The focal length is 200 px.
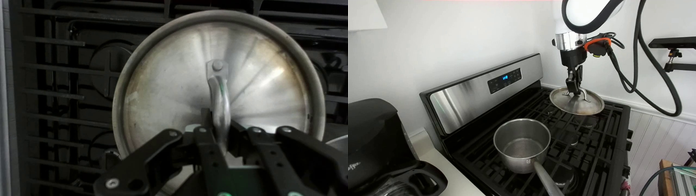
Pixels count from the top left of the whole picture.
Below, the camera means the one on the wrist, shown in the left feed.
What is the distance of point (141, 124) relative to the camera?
196mm

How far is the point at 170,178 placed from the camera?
0.120m

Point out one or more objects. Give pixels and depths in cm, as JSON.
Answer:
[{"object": "lid", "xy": [174, 81], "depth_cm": 18.9}]

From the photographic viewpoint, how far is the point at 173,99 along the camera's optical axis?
0.617 ft

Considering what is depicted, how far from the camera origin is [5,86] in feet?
1.308

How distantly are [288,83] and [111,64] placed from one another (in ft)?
1.072

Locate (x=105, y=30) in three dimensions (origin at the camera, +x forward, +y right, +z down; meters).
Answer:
(0.420, -0.147, -0.143)

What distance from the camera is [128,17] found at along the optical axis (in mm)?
350

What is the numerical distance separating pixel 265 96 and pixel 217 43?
6.4 centimetres

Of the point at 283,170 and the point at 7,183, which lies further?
the point at 7,183

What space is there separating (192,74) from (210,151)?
0.100 m

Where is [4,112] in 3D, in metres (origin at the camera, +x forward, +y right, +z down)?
(0.405, -0.346, 0.027)

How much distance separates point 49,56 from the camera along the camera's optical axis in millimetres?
410

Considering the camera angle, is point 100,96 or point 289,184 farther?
point 100,96

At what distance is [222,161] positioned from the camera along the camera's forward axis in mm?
91

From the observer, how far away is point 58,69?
1.298 feet

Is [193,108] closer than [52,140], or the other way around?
[193,108]

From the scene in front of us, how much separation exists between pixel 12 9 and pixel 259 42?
17.96 inches
